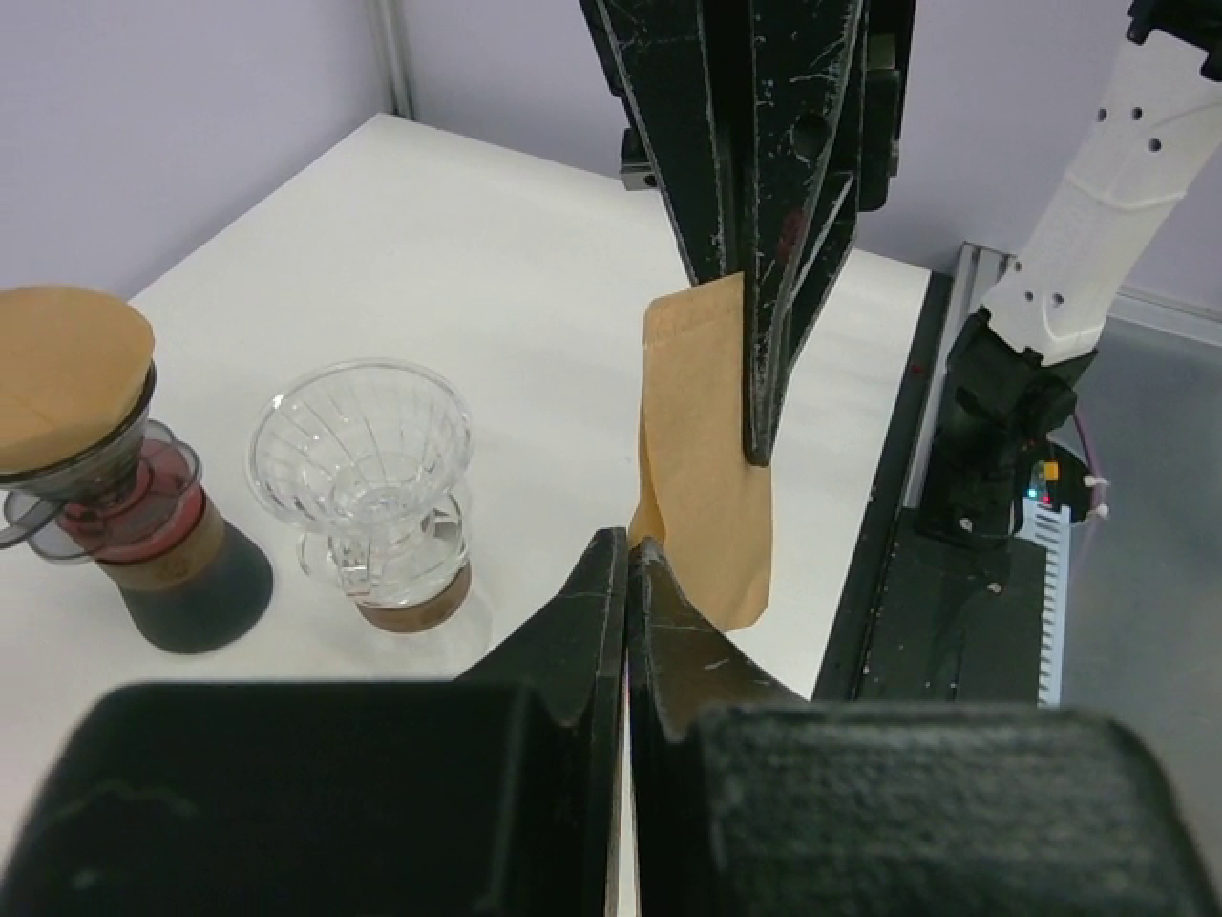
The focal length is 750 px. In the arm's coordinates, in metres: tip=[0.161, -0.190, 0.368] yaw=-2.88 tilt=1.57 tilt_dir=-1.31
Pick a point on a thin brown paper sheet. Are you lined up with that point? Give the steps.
Thin brown paper sheet: at (707, 501)
Spot straight below the gripper: (613, 893)
Error right in the image: about 0.019 m
Error up in the image: about 0.025 m
Image right, in the arm's axes = (cos(yaw), sin(yaw)) = (cos(-2.88), sin(-2.88)) = (-0.966, -0.259)
Image up, in the arm's axes = (-sin(yaw), cos(yaw)) = (0.259, -0.966)
Move = error right * image right + error up * image up = 0.019 * (-0.966, -0.259) + 0.025 * (0.259, -0.966) = (-0.012, -0.029) m
Goal = tip + move = (0.161, -0.190) + (-0.012, -0.029) = (0.149, -0.219) m
Distance to move = sqrt((-0.012)^2 + (-0.029)^2) = 0.031 m
Lined up (within 0.02 m)? 0.031 >= 0.02, so no
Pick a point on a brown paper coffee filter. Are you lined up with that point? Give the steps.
Brown paper coffee filter: at (73, 344)
Spot straight below the gripper: (613, 893)
Error right in the image: about -0.265 m
Error up in the image: about 0.185 m
Image right, in the arm's axes = (cos(yaw), sin(yaw)) = (cos(-2.88), sin(-2.88)) = (-0.966, -0.259)
Image up, in the arm's axes = (-sin(yaw), cos(yaw)) = (0.259, -0.966)
Move = error right * image right + error up * image up = -0.265 * (-0.966, -0.259) + 0.185 * (0.259, -0.966) = (0.304, -0.110) m
Goal = tip + move = (0.161, -0.190) + (0.304, -0.110) = (0.465, -0.300) m
Distance to move = sqrt(0.304^2 + (-0.110)^2) = 0.323 m
Lined up (within 0.02 m)? 0.323 >= 0.02, so no
